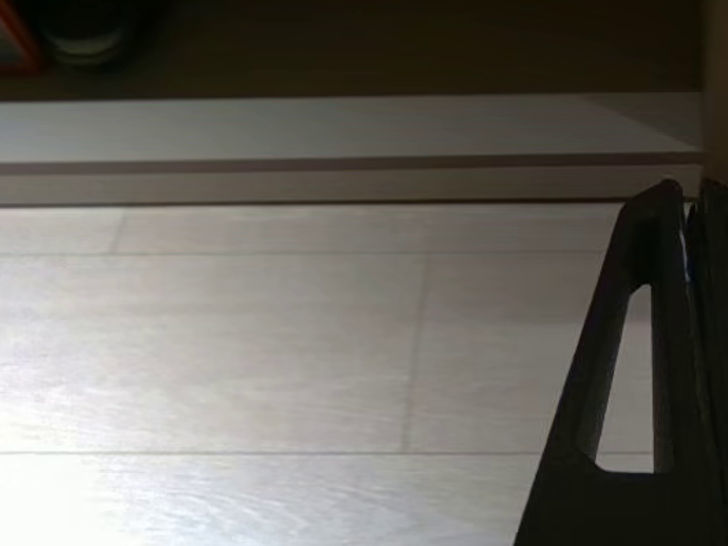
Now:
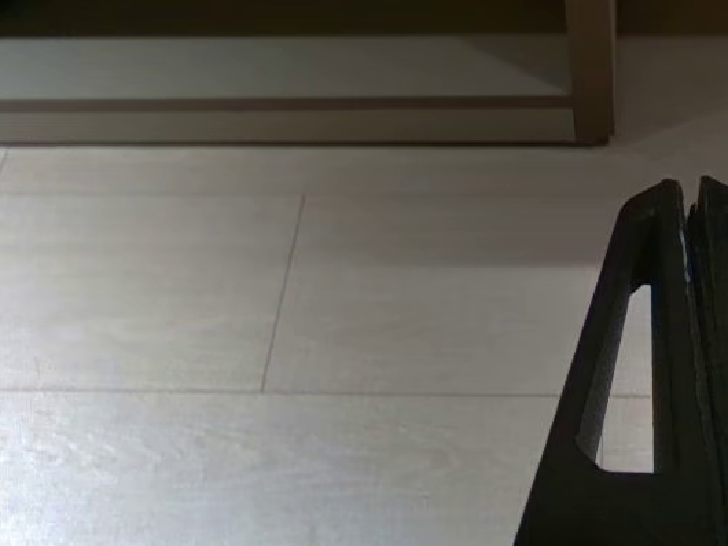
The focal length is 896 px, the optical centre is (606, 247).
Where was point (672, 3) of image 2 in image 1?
out of view
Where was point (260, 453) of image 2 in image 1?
[407, 515]
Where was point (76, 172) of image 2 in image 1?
[197, 232]
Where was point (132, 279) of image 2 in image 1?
[262, 340]
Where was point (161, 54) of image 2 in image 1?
[289, 115]
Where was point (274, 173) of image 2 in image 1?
[397, 232]
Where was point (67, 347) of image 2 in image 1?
[202, 409]
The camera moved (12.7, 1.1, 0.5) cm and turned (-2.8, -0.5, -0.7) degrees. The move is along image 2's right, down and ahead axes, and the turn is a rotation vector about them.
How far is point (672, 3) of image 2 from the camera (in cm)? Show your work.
Match in image 1: out of view, so can't triangulate
Depth by eye ≈ 94.8 cm
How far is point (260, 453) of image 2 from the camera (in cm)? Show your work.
Match in image 1: (407, 515)
Lens distortion: small
With the camera's turn undone = (407, 515) rotated by (2.8, 0.5, 0.7) degrees = (415, 465)
Parallax in x = 415 − 260 = 155 px
Pixels from centre = 415 − 606 = -191 px
Depth = (focal length × move right − pixels from centre × move ahead) ÷ parallax = (896 × 12.7 − (-191) × 0.5) ÷ 155 = (11379.2 − (-95.5)) ÷ 155 = 11474.7 ÷ 155 = 74.0 cm
